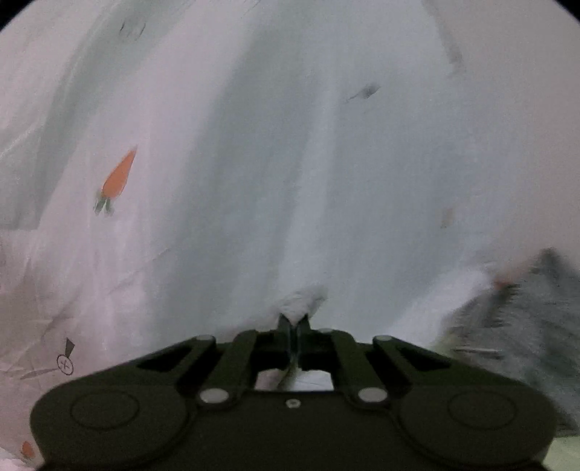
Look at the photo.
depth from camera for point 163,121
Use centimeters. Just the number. 20.8
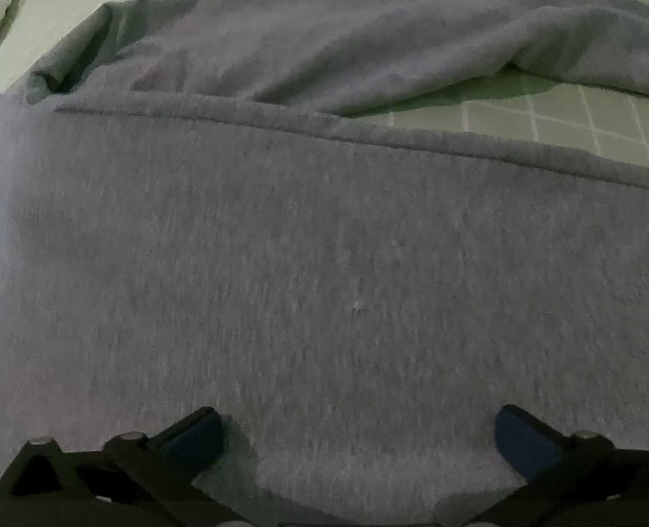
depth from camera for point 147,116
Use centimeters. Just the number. 20.6
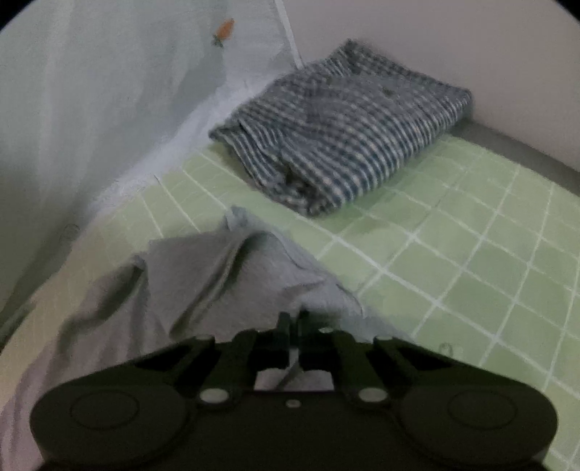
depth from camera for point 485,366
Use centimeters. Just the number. 11.1
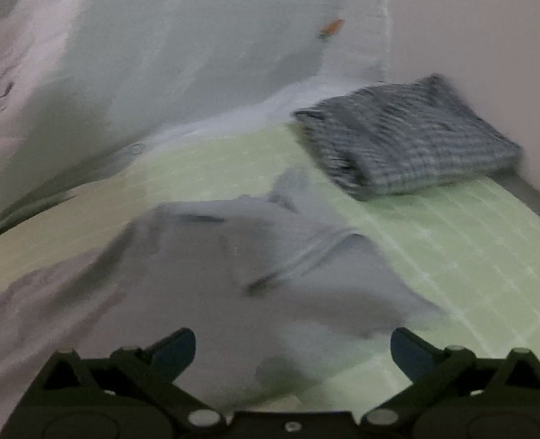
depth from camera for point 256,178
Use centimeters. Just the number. 38.5
